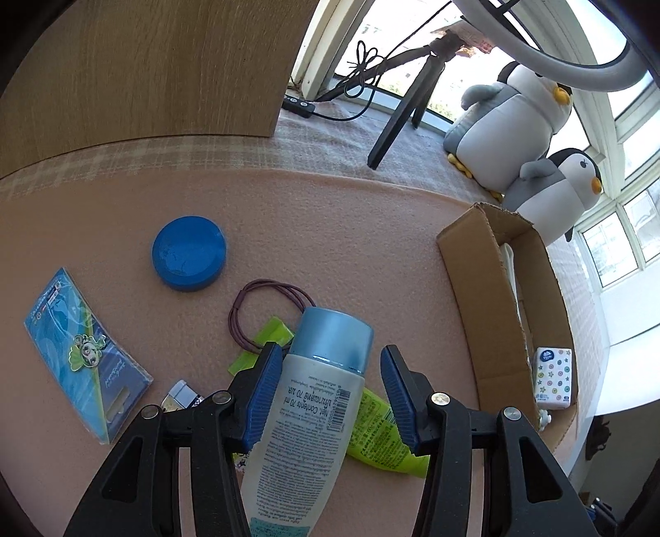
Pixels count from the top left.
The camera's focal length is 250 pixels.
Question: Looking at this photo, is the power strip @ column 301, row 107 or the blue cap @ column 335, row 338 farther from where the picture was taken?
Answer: the power strip

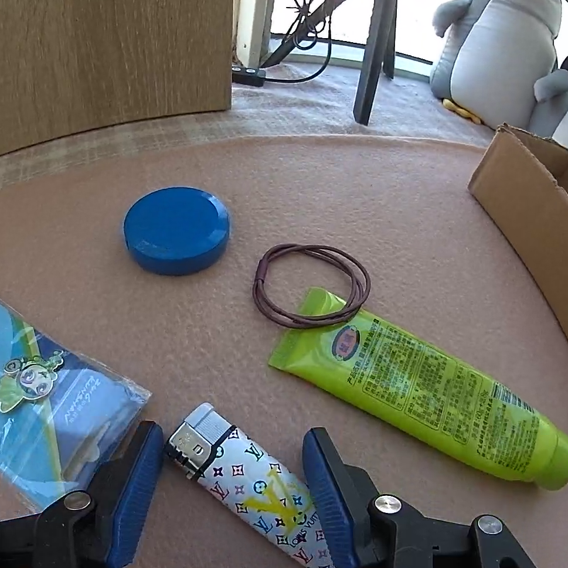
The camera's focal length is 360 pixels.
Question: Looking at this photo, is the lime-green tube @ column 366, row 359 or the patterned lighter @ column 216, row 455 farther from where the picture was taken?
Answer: the lime-green tube

